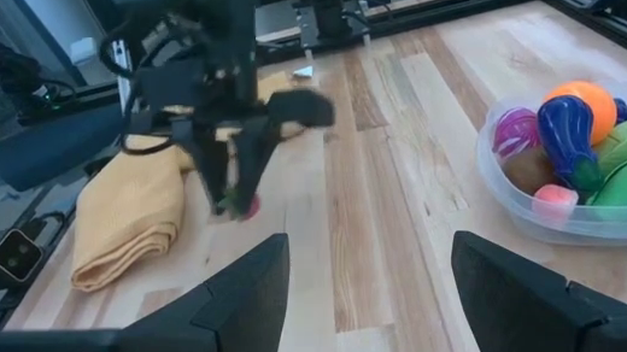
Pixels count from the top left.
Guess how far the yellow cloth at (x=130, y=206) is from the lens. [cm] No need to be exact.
44 cm
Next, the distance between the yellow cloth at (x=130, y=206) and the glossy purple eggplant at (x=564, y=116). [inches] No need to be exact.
17 in
